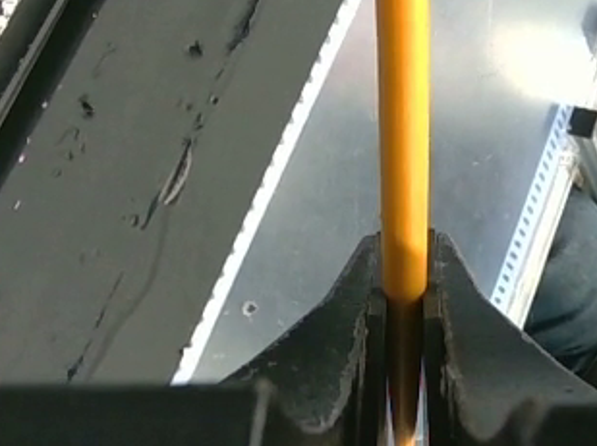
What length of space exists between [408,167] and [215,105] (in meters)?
0.229

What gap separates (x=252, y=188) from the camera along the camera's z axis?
34.5 centimetres

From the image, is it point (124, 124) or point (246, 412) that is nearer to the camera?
point (246, 412)

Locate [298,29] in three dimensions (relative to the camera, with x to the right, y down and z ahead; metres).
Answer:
(0.000, -0.087, 0.339)

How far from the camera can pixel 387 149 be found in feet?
0.300

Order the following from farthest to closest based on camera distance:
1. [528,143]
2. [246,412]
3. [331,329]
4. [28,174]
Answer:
[528,143] > [28,174] > [331,329] > [246,412]

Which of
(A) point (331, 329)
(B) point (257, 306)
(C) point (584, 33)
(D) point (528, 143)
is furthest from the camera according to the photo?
(C) point (584, 33)

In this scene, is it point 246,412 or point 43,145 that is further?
point 43,145

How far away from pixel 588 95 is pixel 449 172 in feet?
1.004

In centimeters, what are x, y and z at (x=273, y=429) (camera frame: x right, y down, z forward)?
(-0.1, 0.9, 3.6)

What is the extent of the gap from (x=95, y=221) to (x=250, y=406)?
257mm

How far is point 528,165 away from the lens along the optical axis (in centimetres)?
63.1

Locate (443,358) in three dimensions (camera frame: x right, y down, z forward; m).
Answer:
(0.017, 0.015, 0.087)

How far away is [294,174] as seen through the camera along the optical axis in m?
0.370

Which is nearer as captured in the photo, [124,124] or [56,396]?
[56,396]

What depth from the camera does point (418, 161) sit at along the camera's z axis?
92 millimetres

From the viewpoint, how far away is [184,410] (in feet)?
0.117

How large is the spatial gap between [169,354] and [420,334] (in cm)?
25.3

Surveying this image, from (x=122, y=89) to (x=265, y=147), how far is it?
0.085 meters

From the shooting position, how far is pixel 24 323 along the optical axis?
10.74 inches

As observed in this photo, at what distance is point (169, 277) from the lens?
0.320 metres

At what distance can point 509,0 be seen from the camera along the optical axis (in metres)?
0.516

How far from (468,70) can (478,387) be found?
443 millimetres
